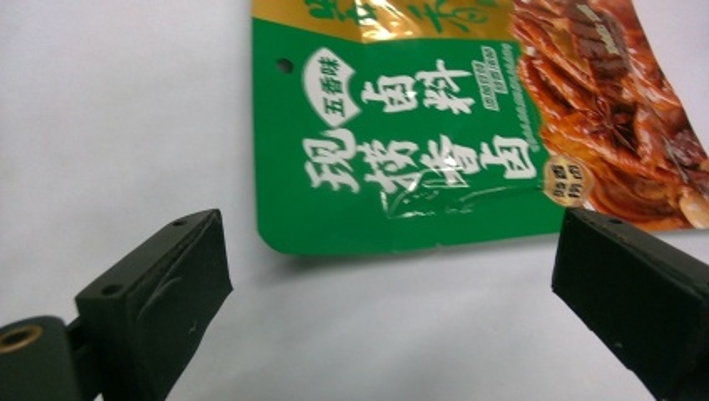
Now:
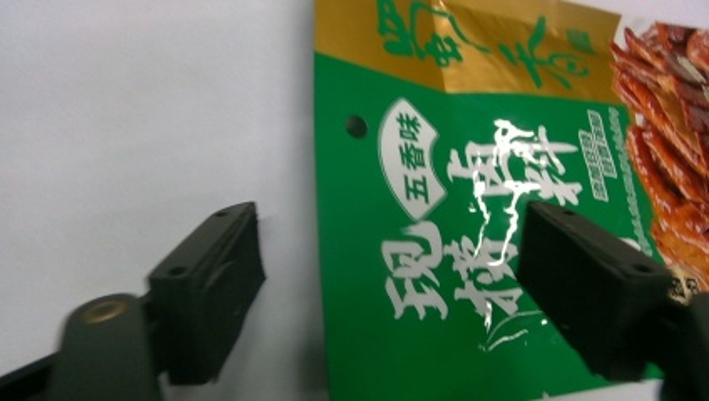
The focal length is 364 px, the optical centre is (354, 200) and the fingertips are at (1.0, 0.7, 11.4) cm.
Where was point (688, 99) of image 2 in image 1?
[579, 34]
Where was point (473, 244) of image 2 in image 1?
[383, 146]
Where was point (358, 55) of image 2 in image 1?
[287, 18]
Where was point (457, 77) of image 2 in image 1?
[372, 32]
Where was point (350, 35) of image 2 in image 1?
[281, 5]
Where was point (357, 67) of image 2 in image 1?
[285, 27]
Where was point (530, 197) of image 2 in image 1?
[430, 111]
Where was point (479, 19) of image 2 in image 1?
out of view
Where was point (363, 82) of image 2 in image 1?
[291, 37]
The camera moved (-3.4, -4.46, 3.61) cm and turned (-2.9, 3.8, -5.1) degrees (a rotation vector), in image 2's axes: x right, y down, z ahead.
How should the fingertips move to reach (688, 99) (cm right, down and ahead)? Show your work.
Match in image 1: (579, 34)
Lens distortion: small
Corrected for the turn = (579, 34) rotated by (2.9, -3.8, 5.1) degrees = (566, 38)
Shift in x = 566 - 688 = -122 px
Pixels from centre = 566 - 354 = 212 px
Depth = (focal length · move right - pixels from centre · move ahead) / shift = (364 · (-3.4) - 212 · 3.61) / (-122) = (-1237.6 - 765.32) / (-122) = -2002.92 / (-122) = 16.4 cm
Right of the camera ≈ 15.2 cm
Down from the camera ≈ -4.6 cm
From the fingertips = (right, down, depth) - fingertips = (15.2, -4.6, 16.4) - (1.0, 0.7, 11.4) = (14.2, -5.3, 5.0) cm
Between the fingers? no
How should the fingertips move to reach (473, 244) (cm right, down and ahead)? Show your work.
Match in image 1: (383, 146)
Lens distortion: small
Corrected for the turn = (383, 146) rotated by (2.9, -3.8, 5.1) degrees = (364, 129)
Shift in y = 129 - 244 = -115 px
Pixels from centre = 129 - 200 = -71 px
Depth = (focal length · move down - pixels from centre · move ahead) / shift = (364 · (-4.46) - (-71) · 3.61) / (-115) = (-1623.44 - (-256.31)) / (-115) = -1367.13 / (-115) = 11.9 cm
Right of the camera = (x - centre x) · depth / focal length = (473 - 354) · 11.9 / 364 = 3.9 cm
Down from the camera = (y - centre y) · depth / focal length = (244 - 200) · 11.9 / 364 = 1.4 cm
From the fingertips = (right, down, depth) - fingertips = (3.9, 1.4, 11.9) - (1.0, 0.7, 11.4) = (2.9, 0.7, 0.5) cm
Between the fingers? maybe
